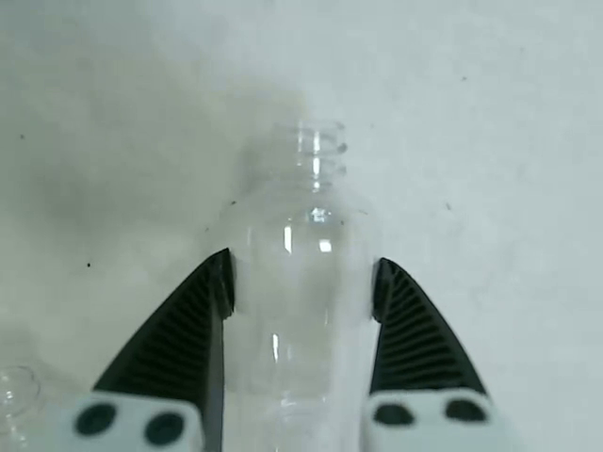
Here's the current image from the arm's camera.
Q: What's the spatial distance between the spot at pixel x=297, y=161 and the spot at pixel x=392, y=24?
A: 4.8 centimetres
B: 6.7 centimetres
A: A
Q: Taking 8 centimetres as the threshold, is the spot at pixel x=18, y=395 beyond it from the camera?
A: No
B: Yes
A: B
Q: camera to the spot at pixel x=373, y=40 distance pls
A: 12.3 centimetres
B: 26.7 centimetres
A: A
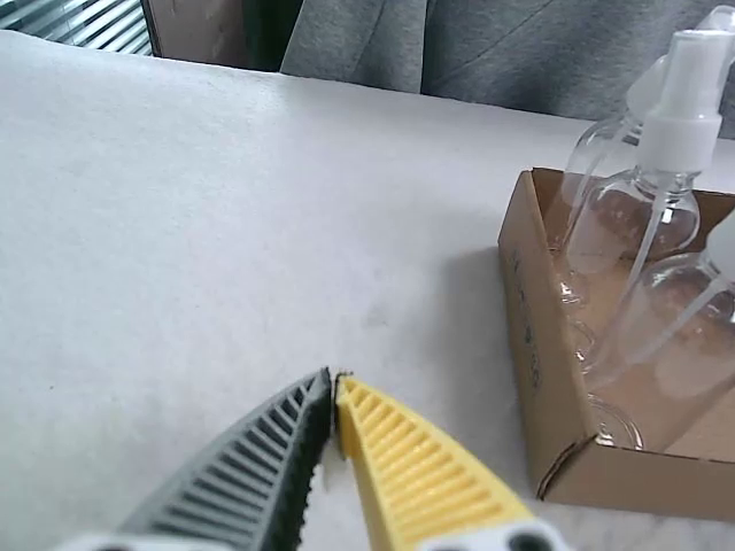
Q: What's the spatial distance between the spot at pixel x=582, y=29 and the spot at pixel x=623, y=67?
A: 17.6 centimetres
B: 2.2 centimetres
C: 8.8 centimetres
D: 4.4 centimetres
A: D
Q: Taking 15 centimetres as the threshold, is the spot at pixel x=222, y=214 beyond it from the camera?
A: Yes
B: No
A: A
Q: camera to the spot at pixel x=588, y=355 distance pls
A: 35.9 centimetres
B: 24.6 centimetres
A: B
